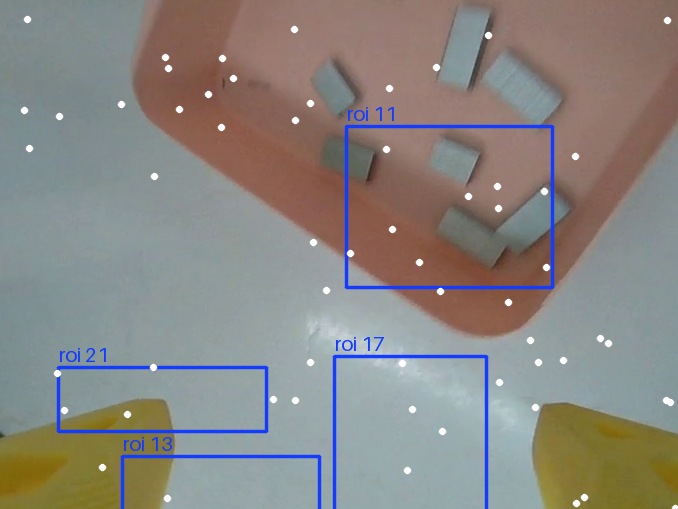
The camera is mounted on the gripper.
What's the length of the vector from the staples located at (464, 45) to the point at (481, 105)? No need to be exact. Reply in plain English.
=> Best guess: 2 cm.
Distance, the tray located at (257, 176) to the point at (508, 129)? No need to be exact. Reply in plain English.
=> Just about 10 cm.
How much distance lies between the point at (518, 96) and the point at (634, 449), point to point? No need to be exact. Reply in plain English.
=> ~13 cm
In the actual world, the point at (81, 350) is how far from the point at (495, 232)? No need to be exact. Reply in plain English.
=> Somewhere around 28 cm.
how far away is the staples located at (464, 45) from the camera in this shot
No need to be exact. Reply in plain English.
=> 18 cm or so.
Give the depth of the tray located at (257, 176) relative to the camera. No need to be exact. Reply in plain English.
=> Close to 21 cm.
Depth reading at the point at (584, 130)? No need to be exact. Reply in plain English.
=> About 17 cm from the camera.
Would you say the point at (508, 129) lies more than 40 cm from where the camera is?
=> no
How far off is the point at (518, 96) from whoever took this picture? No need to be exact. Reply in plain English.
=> Somewhere near 18 cm.
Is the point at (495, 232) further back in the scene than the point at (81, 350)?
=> no
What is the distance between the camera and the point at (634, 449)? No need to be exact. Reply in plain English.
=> Roughly 7 cm from the viewpoint.
